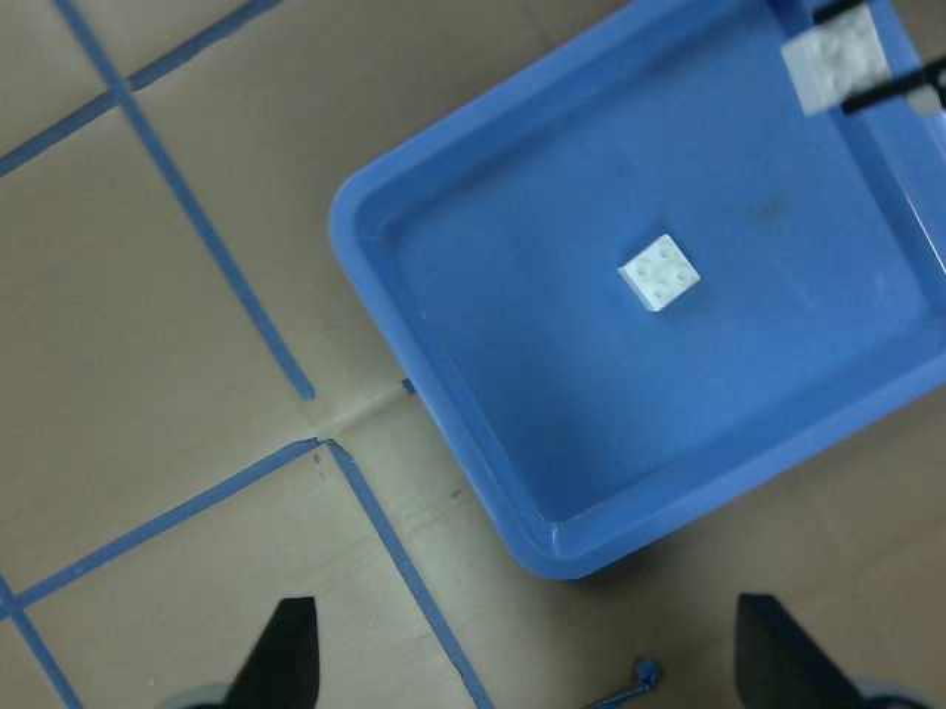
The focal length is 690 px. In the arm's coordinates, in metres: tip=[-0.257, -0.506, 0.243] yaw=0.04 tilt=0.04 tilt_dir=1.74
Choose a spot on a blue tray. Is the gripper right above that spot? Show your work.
Blue tray: pixel (602, 420)
Where the gripper would land: (503, 420)
Error right in the image ≈ 0.061 m
Error up in the image ≈ -0.001 m
Image right, in the arm's axes = (cos(yaw), sin(yaw)) = (cos(0.04), sin(0.04)) = (0.999, 0.040)
Image up, in the arm's axes = (-sin(yaw), cos(yaw)) = (-0.040, 0.999)
Move = error right × image right + error up × image up = 0.061 × (0.999, 0.040) + (-0.001) × (-0.040, 0.999) = (0.061, 0.001) m
New position = tip + move = (-0.257, -0.506) + (0.061, 0.001) = (-0.196, -0.505) m
Length of the move = √(0.061² + 0.001²) = 0.061 m
Lined up (within 0.02 m)? 0.061 ≥ 0.02, so no
